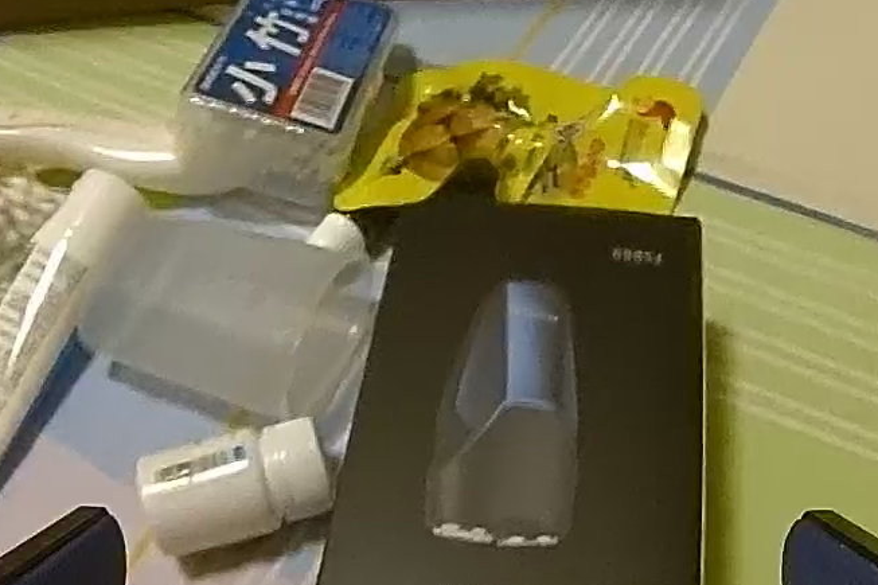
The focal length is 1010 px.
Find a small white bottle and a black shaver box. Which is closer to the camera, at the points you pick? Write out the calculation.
Small white bottle: pixel (230, 471), depth ≈ 23.2 cm
Black shaver box: pixel (526, 478), depth ≈ 20.6 cm
Comparison: 20.6 < 23.2
Answer: black shaver box
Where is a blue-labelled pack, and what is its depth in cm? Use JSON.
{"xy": [291, 81], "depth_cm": 30.1}
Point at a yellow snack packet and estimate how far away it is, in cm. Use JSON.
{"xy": [526, 141], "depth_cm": 30.3}
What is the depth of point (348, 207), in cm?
29.5
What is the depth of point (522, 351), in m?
0.225
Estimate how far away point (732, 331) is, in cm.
27.5
